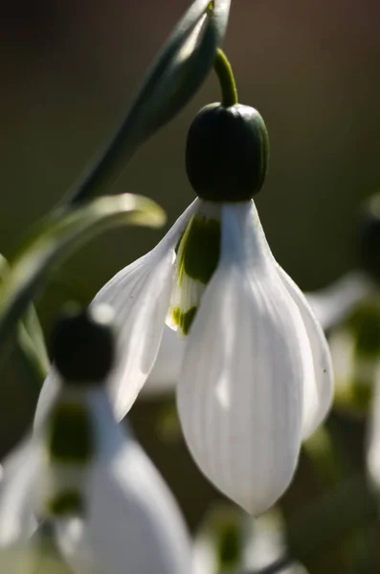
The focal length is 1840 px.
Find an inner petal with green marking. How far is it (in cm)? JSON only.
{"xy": [194, 265], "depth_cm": 14.8}
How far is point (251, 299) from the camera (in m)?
0.143
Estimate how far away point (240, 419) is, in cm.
14.1
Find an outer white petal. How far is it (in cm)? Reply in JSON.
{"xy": [246, 371], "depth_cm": 14.2}
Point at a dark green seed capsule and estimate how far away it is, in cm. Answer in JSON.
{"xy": [227, 153], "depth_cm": 14.9}
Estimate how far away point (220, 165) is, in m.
0.148
